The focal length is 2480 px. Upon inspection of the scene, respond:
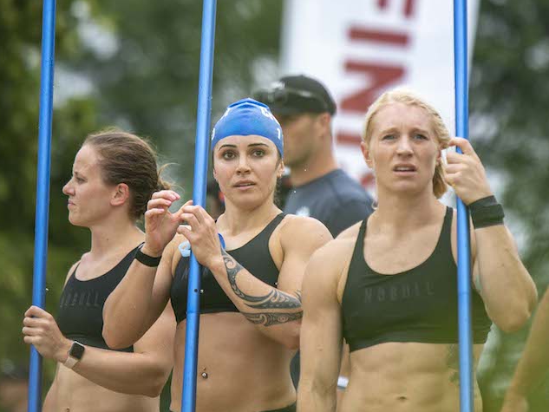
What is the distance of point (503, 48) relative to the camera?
4291 centimetres

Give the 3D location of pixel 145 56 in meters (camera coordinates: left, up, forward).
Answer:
(2.66, 3.07, 50.99)

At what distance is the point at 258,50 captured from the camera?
49.5m

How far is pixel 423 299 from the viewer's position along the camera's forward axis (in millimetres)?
8168

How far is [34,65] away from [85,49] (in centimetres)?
2006

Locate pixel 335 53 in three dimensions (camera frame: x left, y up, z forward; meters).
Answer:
(-0.49, 1.23, 19.95)

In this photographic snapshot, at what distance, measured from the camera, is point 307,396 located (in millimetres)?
8431

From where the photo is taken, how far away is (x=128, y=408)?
9.63 meters

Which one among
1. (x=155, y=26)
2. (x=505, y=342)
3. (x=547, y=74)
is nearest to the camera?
(x=505, y=342)

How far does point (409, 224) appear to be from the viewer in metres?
8.50

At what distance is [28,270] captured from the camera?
81.1ft

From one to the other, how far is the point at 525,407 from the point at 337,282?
2.89m

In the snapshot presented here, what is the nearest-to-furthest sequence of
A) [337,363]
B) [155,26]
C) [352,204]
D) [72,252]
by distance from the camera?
[337,363], [352,204], [72,252], [155,26]

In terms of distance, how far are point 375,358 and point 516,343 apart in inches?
507

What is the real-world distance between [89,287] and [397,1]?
10777mm

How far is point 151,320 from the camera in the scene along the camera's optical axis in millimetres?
9236

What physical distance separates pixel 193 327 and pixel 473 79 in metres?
34.1

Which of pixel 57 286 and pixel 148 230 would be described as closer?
pixel 148 230

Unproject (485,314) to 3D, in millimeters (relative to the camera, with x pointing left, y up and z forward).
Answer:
(-704, -362, 8311)

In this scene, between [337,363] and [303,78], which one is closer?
[337,363]

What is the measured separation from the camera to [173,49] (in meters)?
50.9

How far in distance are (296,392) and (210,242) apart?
122cm

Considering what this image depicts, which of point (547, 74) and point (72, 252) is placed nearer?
point (72, 252)
